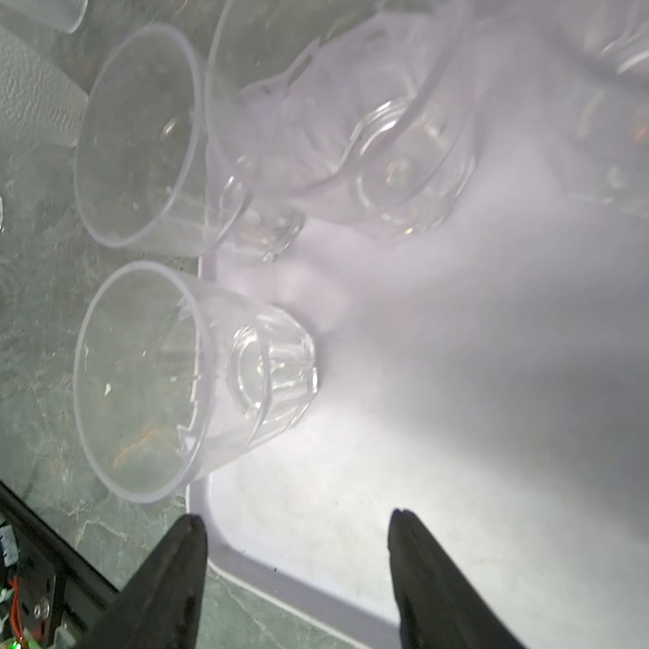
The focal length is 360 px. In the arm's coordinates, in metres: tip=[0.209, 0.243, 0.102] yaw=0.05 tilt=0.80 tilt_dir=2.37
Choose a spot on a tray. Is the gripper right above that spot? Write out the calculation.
Tray: pixel (518, 393)
Where the gripper would land: (403, 452)
Offset right in the image ≈ 0.047 m
Offset up in the image ≈ 0.028 m
Image right, in the arm's axes = (cos(yaw), sin(yaw)) = (cos(0.05), sin(0.05)) = (0.999, 0.050)
Image up, in the arm's axes = (-sin(yaw), cos(yaw)) = (-0.050, 0.999)
Move = offset right × image right + offset up × image up = 0.047 × (0.999, 0.050) + 0.028 × (-0.050, 0.999) = (0.046, 0.030) m
New position = tip + move = (0.209, 0.243) + (0.046, 0.030) = (0.255, 0.273) m
Distance to move = √(0.046² + 0.030²) = 0.055 m
Lined up (within 0.02 m)? 0.055 ≥ 0.02, so no
